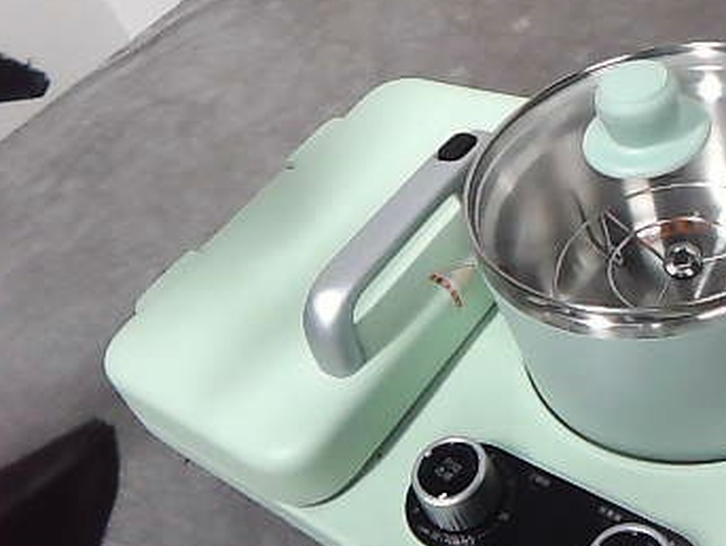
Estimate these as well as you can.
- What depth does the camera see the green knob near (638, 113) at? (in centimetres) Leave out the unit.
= 34.0
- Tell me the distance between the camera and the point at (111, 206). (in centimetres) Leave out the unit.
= 78.0
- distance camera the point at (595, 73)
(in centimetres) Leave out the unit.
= 41.1
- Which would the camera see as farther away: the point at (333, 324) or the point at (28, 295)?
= point at (28, 295)
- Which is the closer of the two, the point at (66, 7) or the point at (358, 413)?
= point at (358, 413)
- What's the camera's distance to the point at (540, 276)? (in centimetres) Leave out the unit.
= 38.8
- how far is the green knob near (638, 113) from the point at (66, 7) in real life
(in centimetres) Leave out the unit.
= 143.4
